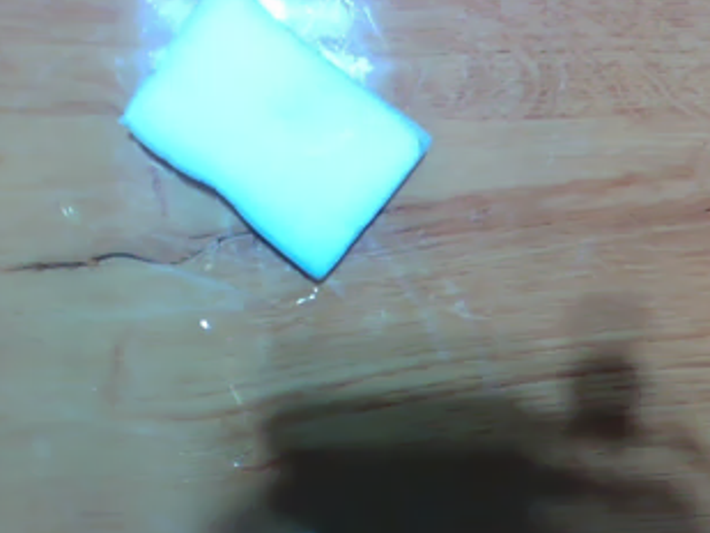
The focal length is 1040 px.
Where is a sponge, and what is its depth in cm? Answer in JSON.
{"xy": [249, 111], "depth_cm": 37.6}
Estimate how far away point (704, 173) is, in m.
0.408
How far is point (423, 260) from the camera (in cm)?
41.3
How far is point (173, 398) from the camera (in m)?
0.422
